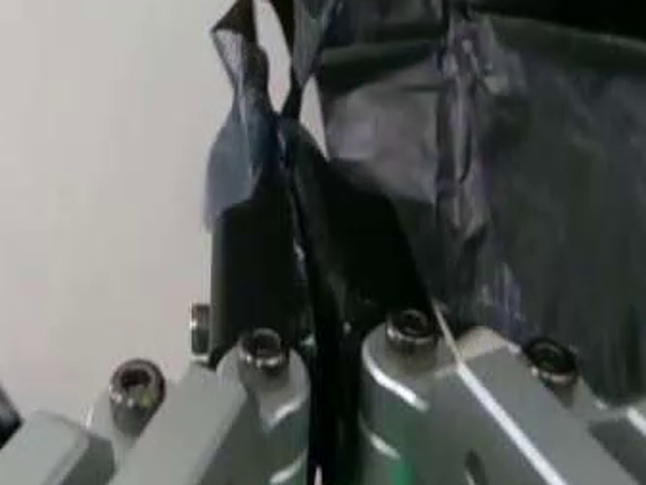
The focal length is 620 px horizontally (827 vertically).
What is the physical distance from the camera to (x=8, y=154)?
0.569 meters

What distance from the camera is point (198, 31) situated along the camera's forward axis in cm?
44.5

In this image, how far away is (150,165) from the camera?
20.62 inches

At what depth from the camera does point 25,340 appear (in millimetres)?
716

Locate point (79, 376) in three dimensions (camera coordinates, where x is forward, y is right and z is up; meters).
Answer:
(0.714, -0.289, -0.120)

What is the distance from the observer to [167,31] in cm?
45.2

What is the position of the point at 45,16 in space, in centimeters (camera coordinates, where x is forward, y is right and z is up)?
(47.7, -22.9, 14.0)

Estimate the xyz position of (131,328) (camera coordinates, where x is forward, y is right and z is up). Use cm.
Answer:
(64.1, -20.3, -6.8)

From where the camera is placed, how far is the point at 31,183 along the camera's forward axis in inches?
22.81

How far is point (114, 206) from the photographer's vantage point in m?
0.562

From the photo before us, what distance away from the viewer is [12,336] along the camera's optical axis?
723 mm

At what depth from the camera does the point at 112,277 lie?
1.998ft
